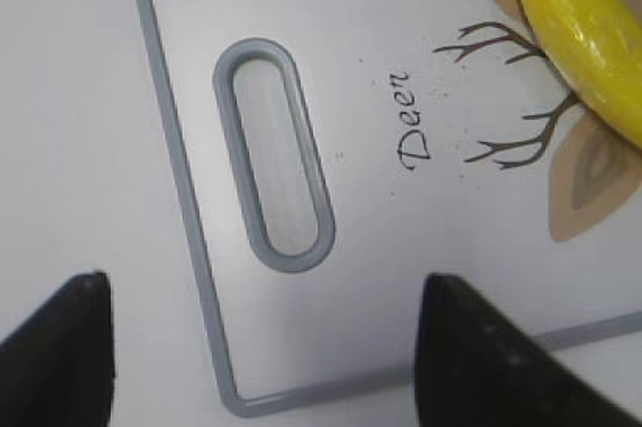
Q1. Distance from the end of the fingers to the banana, please.
A1. It's 25.4 cm.

Q2. Measure the sideways offset of the cutting board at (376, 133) from the jaws.
A2. It's 5.5 cm to the right.

